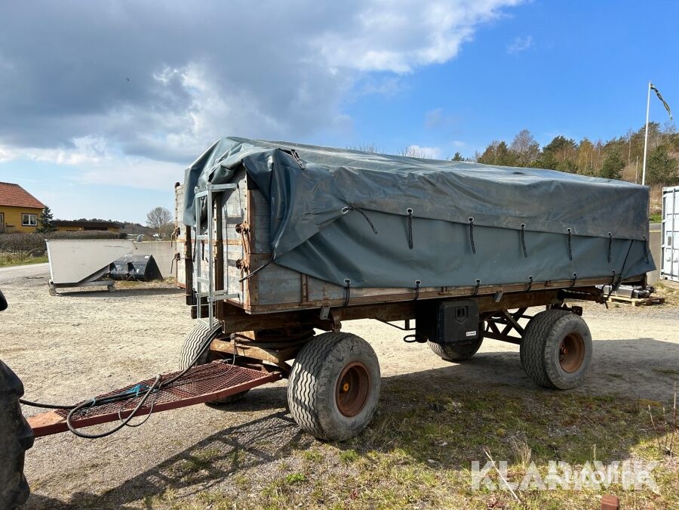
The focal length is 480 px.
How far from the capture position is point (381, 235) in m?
4.83

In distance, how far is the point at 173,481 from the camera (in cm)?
389

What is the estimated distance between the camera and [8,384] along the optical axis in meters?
2.86

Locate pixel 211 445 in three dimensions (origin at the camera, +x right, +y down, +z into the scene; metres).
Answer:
(-1.20, 1.78, 4.54)

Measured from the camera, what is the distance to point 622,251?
714 centimetres

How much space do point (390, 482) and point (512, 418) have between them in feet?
6.79

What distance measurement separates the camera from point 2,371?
286 cm

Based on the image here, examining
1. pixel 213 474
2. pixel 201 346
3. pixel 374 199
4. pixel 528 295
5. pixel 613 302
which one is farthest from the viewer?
pixel 613 302

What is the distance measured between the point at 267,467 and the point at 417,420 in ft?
5.91

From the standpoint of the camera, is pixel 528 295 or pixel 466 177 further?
pixel 528 295

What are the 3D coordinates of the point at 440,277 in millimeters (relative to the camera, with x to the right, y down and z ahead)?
(1103, 246, 5258)

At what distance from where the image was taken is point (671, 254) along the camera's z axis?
1330 cm

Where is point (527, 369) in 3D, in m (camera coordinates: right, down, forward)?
(2.52, 1.53, 6.48)

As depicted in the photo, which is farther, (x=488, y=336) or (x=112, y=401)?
(x=488, y=336)

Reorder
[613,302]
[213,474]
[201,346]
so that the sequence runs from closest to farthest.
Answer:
[213,474]
[201,346]
[613,302]

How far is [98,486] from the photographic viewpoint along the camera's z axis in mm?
3830

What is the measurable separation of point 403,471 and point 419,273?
1954 millimetres

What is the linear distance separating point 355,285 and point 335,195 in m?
0.87

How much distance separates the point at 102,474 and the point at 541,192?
5.66 m

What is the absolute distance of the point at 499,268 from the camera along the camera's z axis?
228 inches

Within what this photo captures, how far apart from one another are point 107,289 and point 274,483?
15068 mm

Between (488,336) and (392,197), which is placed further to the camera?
(488,336)

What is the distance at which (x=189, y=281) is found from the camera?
5.34 meters
